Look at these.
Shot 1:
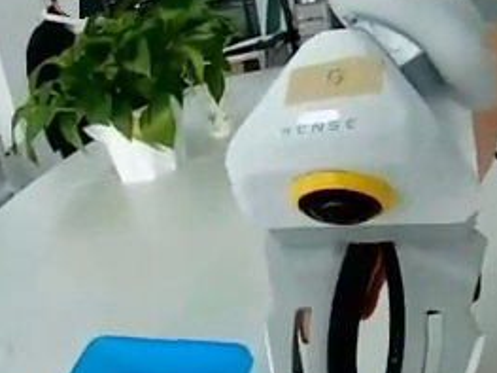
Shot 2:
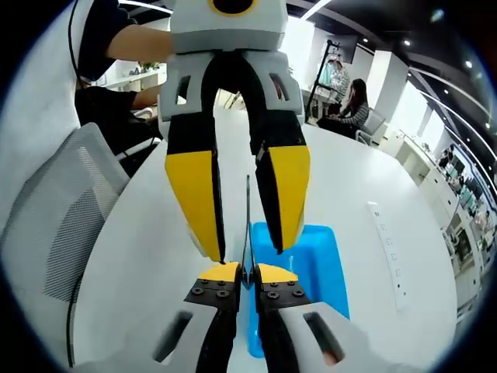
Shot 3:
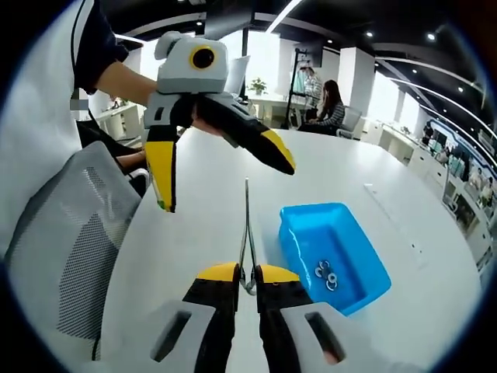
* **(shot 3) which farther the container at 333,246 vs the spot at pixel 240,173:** The spot at pixel 240,173
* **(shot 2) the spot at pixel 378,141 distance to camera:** 284 centimeters
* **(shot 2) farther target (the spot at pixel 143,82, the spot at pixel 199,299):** The spot at pixel 143,82
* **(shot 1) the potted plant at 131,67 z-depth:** 52 centimeters
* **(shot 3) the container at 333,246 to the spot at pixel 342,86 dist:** 444 centimeters
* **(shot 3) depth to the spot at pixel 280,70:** 319 centimeters
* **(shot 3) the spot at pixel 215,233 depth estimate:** 25 centimeters
